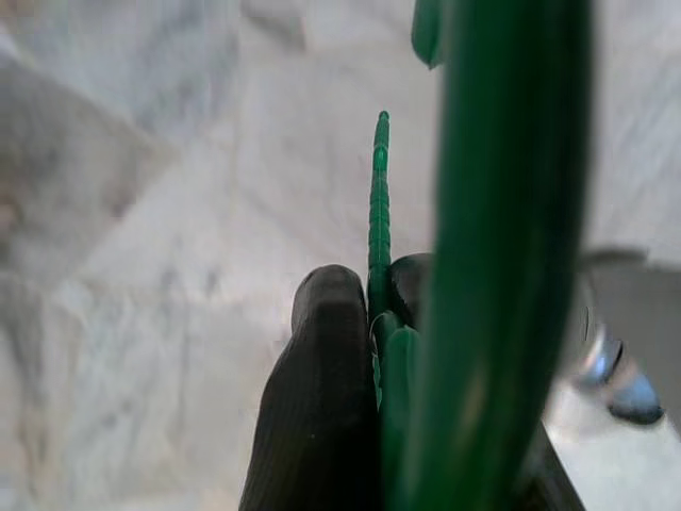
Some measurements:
How far back from the lens is point <25, 258> (millimetres)? Reply in plain English. -> About 735 millimetres from the camera.
What depth does the camera see point <183, 238> at (millimetres)? Reply in plain English. -> The camera is 692 millimetres from point <183, 238>.
Estimate how far from the lens point <202, 33> is. I need it in millimetres. Reply in plain English. -> Maybe 671 millimetres.
Verify: point <496, 485> has smaller depth from the camera than point <334, 179>. Write 1 for yes and 0 for no. -> 1
Can you tell if point <55, 447> is more than 1000 millimetres away from the camera? Write 1 for yes and 0 for no. -> 0
